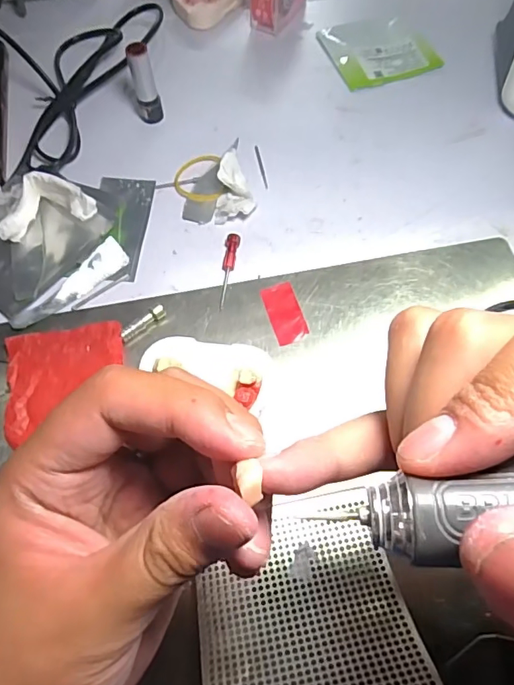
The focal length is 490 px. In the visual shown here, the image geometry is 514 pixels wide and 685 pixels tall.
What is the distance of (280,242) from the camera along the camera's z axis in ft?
1.15

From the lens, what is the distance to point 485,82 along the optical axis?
0.41 metres

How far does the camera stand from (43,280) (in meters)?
0.33

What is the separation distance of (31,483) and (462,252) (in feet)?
1.02

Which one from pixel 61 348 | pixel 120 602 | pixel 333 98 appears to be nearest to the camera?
pixel 120 602

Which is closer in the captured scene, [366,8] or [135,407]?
[135,407]

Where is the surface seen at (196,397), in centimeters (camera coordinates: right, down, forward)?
(-1.7, 1.6, 13.7)

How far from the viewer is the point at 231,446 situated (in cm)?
13.1

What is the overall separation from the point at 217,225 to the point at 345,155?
0.12 m

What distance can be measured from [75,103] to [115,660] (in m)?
0.40

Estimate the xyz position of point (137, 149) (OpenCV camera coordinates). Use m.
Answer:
(-0.097, -0.156, 0.394)

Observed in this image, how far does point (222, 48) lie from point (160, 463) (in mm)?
402

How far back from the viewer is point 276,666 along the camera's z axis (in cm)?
21.8

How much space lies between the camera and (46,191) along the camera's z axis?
13.75 inches

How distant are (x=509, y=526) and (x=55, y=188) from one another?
13.53 inches

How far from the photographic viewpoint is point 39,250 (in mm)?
344

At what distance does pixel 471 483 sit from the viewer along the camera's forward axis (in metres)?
0.10

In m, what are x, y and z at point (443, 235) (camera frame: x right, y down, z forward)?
(0.136, -0.078, 0.353)

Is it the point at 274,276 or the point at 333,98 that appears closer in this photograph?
the point at 274,276

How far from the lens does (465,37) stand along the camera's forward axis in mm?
434

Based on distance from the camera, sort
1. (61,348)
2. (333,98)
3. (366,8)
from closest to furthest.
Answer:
(61,348) → (333,98) → (366,8)

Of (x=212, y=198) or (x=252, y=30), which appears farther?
(x=252, y=30)

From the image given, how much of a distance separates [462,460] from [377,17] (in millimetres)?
488
